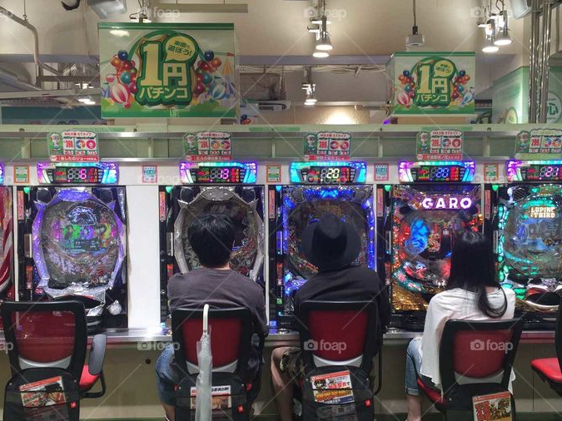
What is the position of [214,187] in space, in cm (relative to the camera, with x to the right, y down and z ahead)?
(-40, -14, 375)

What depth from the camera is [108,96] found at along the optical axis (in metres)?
4.13

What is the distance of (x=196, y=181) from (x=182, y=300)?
900 millimetres

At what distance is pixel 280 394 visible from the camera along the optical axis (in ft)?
11.7

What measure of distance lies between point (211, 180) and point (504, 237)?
184cm

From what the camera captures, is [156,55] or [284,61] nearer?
[156,55]

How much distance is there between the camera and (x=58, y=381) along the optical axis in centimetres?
300

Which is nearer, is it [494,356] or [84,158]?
[494,356]

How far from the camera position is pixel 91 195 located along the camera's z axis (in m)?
3.82

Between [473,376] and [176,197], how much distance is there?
1952 mm

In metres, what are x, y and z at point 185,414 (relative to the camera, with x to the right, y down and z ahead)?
(-0.46, 0.97, 2.93)

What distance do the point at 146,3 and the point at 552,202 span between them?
20.3 feet

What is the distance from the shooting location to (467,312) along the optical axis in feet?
9.81

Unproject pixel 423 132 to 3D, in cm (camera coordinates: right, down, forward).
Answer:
(89, -49, 384)

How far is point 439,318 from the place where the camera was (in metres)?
2.99

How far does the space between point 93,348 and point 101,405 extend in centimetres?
78

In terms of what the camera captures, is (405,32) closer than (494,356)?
No

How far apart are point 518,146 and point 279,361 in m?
2.03

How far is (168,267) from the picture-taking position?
3.71m

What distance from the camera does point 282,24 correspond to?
863 centimetres

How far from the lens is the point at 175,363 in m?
3.13

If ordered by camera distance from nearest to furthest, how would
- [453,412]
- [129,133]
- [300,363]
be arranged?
[453,412]
[300,363]
[129,133]

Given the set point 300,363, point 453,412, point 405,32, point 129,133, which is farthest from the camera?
point 405,32
